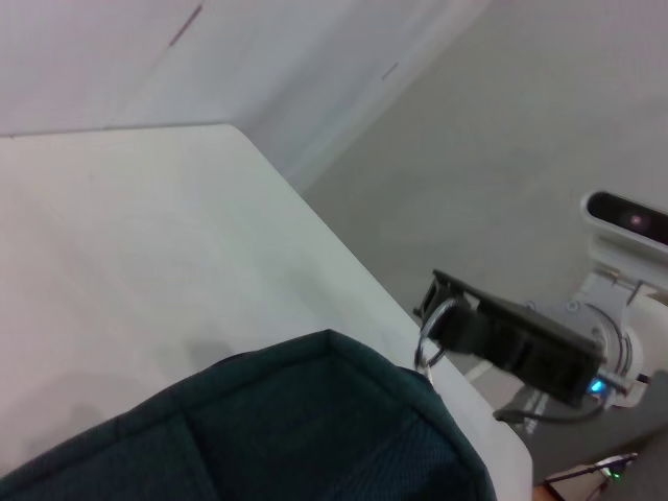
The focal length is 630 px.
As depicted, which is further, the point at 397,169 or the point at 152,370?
the point at 397,169

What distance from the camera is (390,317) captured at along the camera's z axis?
2.548ft

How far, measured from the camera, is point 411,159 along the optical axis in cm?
155.4

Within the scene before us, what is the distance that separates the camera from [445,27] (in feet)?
4.075

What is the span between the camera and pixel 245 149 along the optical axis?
0.793 metres

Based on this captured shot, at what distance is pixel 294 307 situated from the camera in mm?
631

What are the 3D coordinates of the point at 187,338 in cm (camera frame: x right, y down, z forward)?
(-10.7, 6.5, 48.5)

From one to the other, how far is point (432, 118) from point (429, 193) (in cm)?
18.4

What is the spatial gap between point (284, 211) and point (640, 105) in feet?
3.416

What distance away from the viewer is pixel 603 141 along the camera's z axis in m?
1.468

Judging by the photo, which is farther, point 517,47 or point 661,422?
point 517,47

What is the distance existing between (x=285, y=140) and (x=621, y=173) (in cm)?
86.1

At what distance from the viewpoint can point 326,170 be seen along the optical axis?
1601 millimetres

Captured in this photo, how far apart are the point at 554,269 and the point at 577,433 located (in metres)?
0.790

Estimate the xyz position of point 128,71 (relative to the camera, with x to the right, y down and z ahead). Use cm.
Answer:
(-16.3, -15.0, 52.6)

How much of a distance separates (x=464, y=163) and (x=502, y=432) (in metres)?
0.880

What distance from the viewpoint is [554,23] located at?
1.401 metres

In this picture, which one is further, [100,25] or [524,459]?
[524,459]

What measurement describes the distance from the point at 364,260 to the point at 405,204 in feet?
0.616

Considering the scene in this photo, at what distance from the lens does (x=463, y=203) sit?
157.1cm

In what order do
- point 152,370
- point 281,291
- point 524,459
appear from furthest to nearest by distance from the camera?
point 524,459, point 281,291, point 152,370

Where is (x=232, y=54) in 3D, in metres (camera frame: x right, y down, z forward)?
(-0.095, -0.199, 0.641)

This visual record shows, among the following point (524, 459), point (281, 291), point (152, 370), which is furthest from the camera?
point (524, 459)
